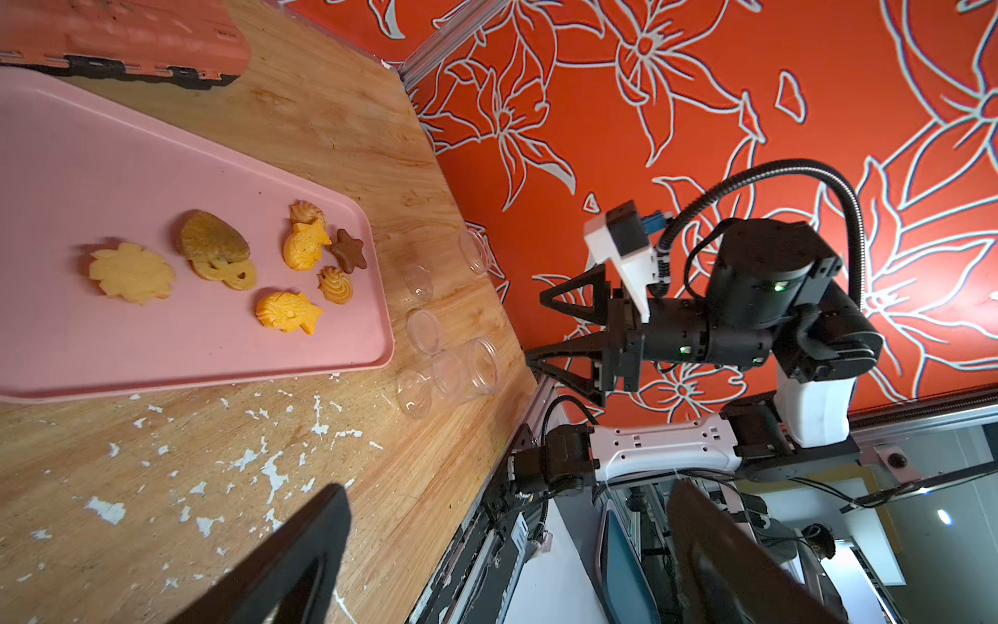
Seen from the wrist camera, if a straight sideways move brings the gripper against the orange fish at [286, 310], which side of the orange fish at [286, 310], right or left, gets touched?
right
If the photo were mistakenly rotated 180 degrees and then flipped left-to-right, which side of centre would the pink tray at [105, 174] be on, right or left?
left
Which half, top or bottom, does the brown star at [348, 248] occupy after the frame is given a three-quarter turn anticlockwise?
top
